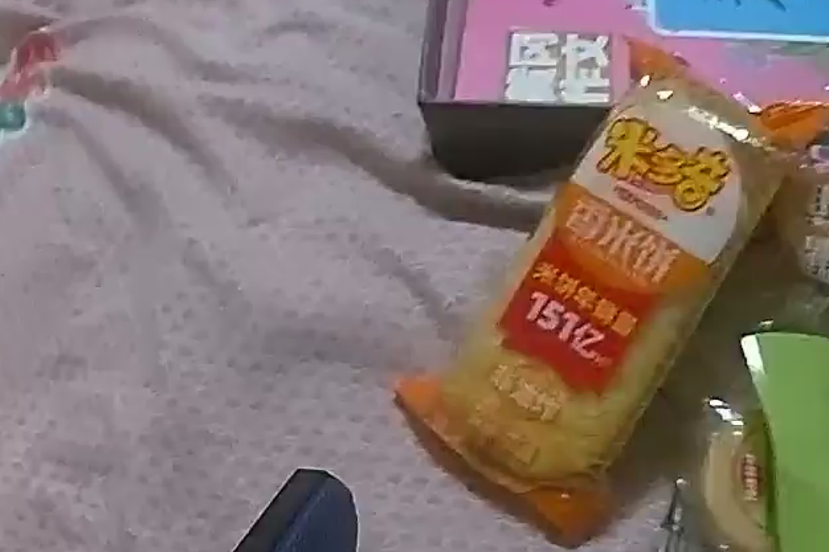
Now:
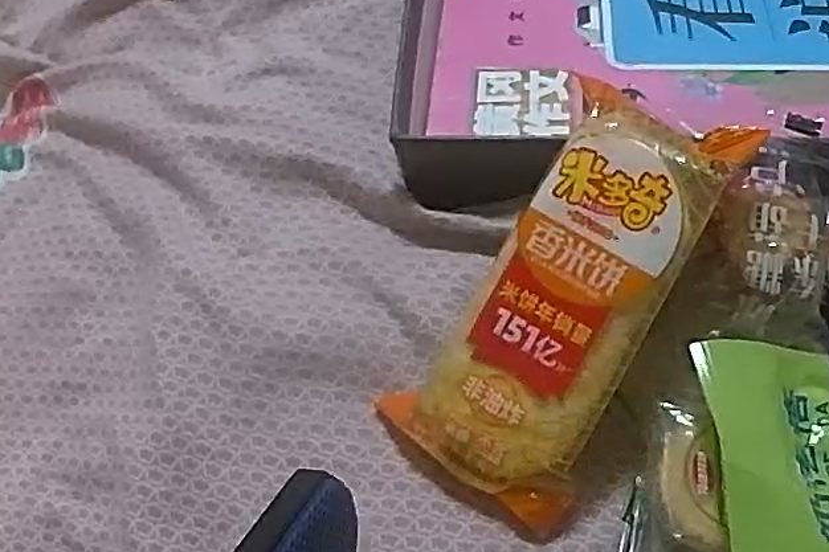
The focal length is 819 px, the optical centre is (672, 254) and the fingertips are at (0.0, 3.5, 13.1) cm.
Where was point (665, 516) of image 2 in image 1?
[708, 522]
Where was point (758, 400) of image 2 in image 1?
[812, 399]
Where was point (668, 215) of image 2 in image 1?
[725, 195]
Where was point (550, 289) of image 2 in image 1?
[591, 273]
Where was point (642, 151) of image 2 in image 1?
[698, 124]
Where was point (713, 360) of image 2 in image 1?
[767, 355]
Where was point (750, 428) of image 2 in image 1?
[803, 429]
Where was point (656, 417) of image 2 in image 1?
[701, 414]
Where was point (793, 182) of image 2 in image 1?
out of view
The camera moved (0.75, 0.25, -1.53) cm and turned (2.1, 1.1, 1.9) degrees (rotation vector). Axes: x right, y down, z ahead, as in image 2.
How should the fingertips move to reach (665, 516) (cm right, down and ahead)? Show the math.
Match in image 1: (708, 522)
Lens distortion: small
With the camera's turn undone = (708, 522) rotated by (-2.1, -1.1, -1.9) degrees = (702, 554)
Parallax in y = 554 − 516 = 38 px
Pixels from centre = 554 − 254 = 300 px
Depth = (focal length × move down − pixels from centre × move ahead) / parallax = (819 × 0.25 − 300 × (-1.53)) / 38 = (204.75 − (-459)) / 38 = 663.75 / 38 = 17.5 cm
Right of the camera ≈ -0.2 cm
Down from the camera ≈ 5.8 cm
From the fingertips = (right, down, depth) − fingertips = (-0.2, 5.8, 17.5) − (0.0, 3.5, 13.1) = (-0.2, 2.3, 4.4) cm
Between the fingers? no
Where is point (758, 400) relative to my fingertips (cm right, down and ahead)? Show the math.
Match in image 1: (812, 399)
Lens distortion: small
With the camera's turn undone = (812, 399) rotated by (-2.1, -1.1, -1.9) degrees = (802, 425)
Parallax in x = 802 − 758 = 44 px
Pixels from centre = 802 − 672 = 130 px
Depth = (focal length × move right − pixels from centre × move ahead) / parallax = (819 × 0.75 − 130 × (-1.53)) / 44 = (614.25 − (-198.9)) / 44 = 813.15 / 44 = 18.5 cm
Right of the camera = (x − centre x) × depth / focal length = (758 − 672) × 18.5 / 819 = 1.9 cm
Down from the camera = (y − centre y) × depth / focal length = (400 − 254) × 18.5 / 819 = 3.3 cm
From the fingertips = (right, down, depth) − fingertips = (1.9, 3.3, 18.5) − (0.0, 3.5, 13.1) = (1.9, -0.2, 5.4) cm
Between the fingers? no
